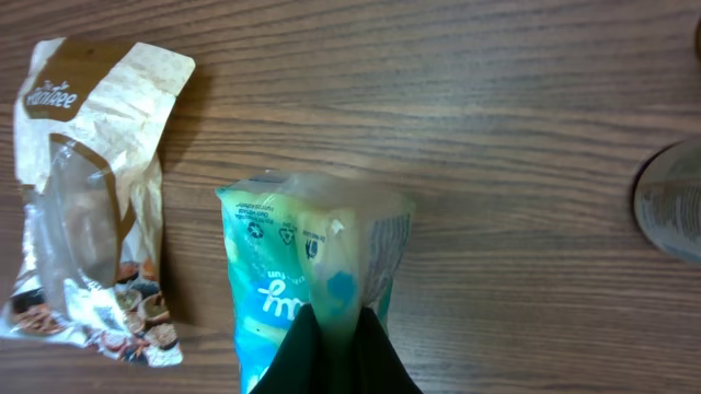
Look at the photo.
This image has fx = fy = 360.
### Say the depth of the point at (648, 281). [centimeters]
Depth: 20.0 cm.

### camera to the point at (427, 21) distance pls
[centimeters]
That's 21.3 cm.

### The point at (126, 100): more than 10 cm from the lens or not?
Yep

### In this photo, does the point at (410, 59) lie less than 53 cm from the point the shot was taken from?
Yep

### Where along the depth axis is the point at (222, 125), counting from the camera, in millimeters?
That's 245 mm.

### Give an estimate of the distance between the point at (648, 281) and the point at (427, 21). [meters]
They're about 0.198 m apart.

